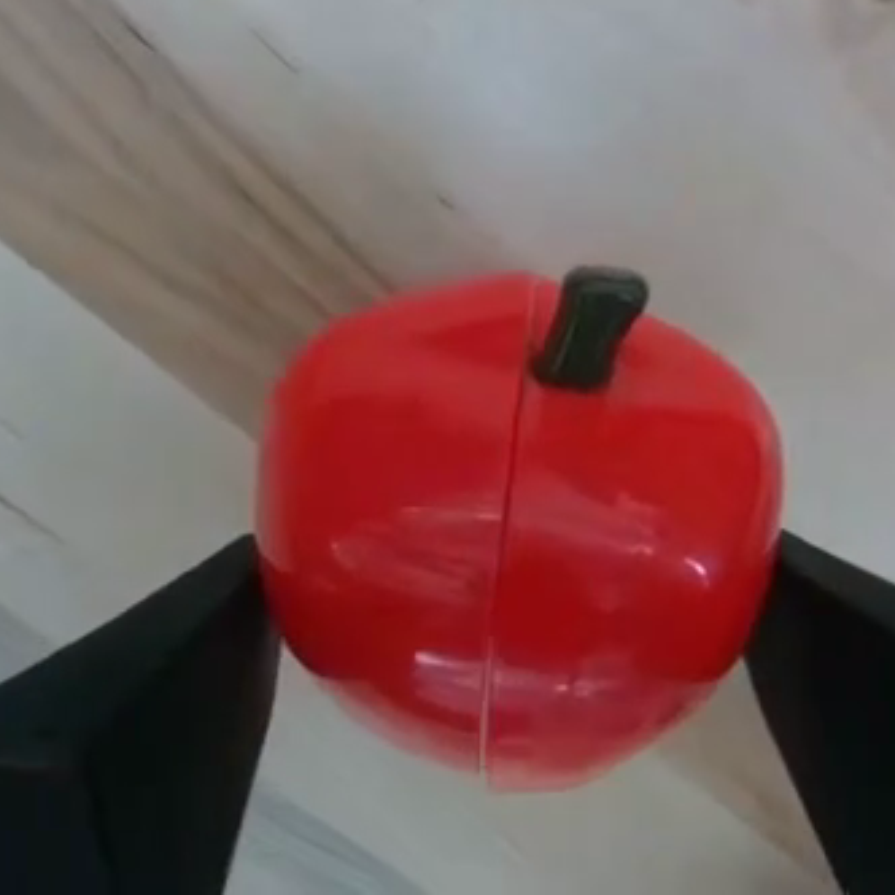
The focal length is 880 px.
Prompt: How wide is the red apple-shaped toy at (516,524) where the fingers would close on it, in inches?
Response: 2 in

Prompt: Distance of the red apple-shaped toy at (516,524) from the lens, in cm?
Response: 8 cm

